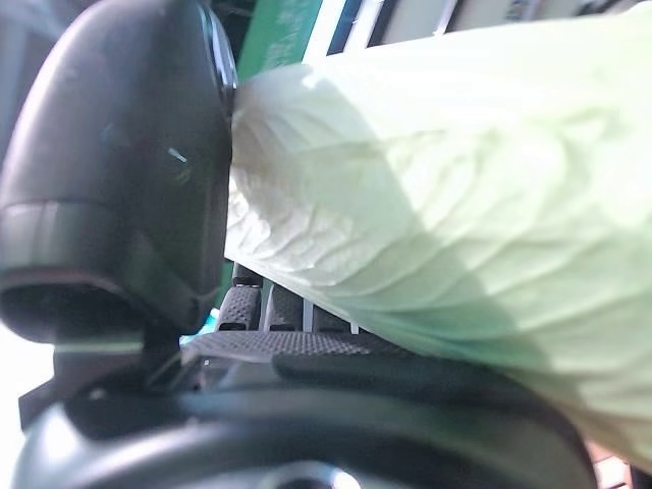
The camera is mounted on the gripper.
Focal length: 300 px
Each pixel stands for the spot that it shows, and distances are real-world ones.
[request] Please give distance of the spot at pixel (x=36, y=180) from the spot at pixel (x=88, y=357). A rough figure will do.
[reply] 3 cm
[request] What's the camera depth reading for the spot at pixel (x=36, y=180)? A rough figure will do.
[reply] 5 cm
[request] How far is the spot at pixel (x=20, y=217) located from the spot at pixel (x=106, y=382)? A rough figure will do.
[reply] 3 cm
[request] Tell me if the spot at pixel (x=88, y=357) is nearer to the camera than 2.1 cm. Return a boolean.
[reply] false
[request] At what distance from the camera does the spot at pixel (x=117, y=359) appear? A rough figure will do.
[reply] 5 cm
[request] distance from camera to the spot at pixel (x=74, y=388)? A rough figure will do.
[reply] 5 cm
